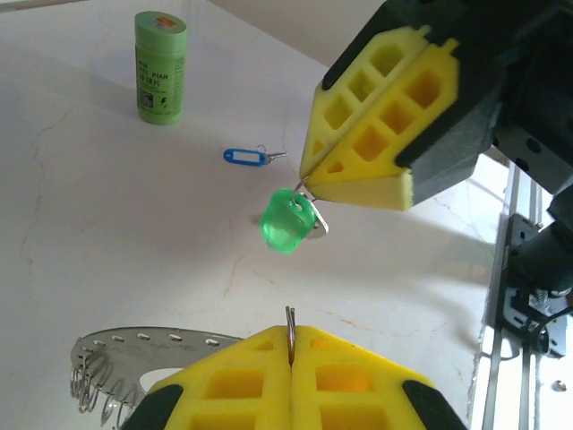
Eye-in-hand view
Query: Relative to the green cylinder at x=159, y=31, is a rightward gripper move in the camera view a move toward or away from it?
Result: away from
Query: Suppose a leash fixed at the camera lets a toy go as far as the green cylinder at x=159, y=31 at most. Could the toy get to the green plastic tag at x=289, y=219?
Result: yes
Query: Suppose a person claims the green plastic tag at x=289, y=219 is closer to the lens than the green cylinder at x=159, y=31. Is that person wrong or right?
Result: right
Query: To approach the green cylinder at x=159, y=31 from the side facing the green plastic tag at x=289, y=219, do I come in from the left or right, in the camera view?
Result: right
